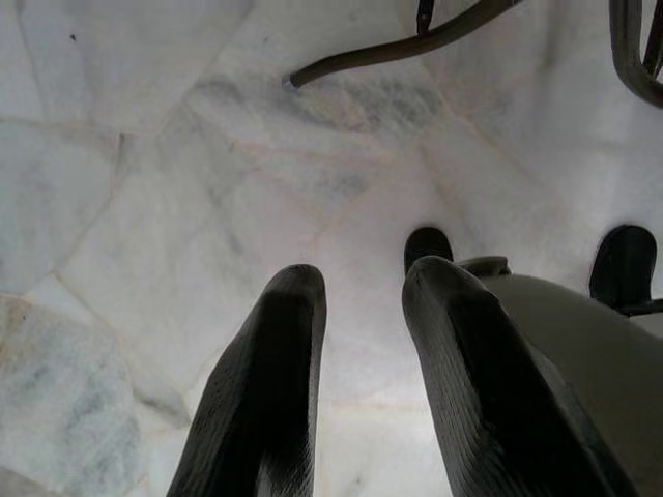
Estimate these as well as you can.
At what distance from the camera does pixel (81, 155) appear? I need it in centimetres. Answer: around 72 centimetres
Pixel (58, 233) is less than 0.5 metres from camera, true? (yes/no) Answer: no
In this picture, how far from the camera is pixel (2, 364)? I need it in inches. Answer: around 30 inches
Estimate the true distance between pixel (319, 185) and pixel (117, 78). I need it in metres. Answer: around 0.39 metres
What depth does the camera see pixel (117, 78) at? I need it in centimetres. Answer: around 70 centimetres
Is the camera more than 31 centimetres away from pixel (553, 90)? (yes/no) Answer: yes
